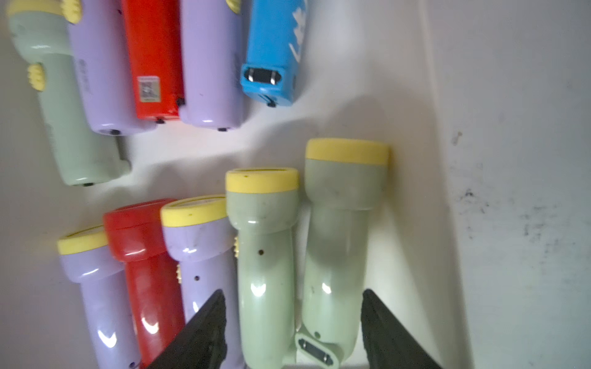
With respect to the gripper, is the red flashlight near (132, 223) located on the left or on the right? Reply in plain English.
Easy: left.
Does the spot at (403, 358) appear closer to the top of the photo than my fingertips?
No.
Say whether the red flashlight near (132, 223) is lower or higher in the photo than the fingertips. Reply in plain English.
The red flashlight near (132, 223) is higher in the photo.
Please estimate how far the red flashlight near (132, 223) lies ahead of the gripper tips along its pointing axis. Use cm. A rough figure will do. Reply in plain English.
5 centimetres or so.
